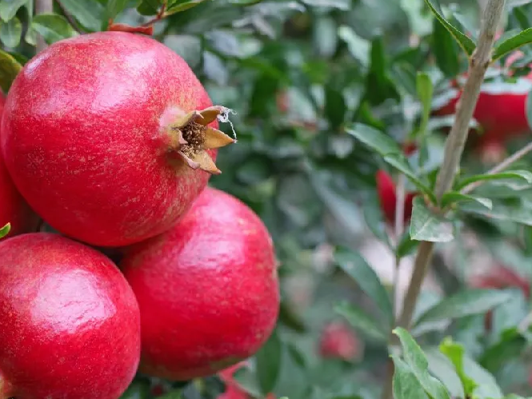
| viewer distance to the red pomegranate @ column 110, row 137 (mm) | 417 |
| camera depth of the dried calyx @ column 200, row 137 (mm) | 432 |
| the ripe fruit cluster z distance from camera (mm) | 424 |
| how much farther point column 340, row 162 is than point column 122, row 184 (mm) | 218 |
| the thin twig @ column 196, row 1 range from camera (mm) | 467 |
| camera depth of point column 46, row 149 (mm) | 423 |
| point column 132, row 133 camera distance (mm) | 420 |
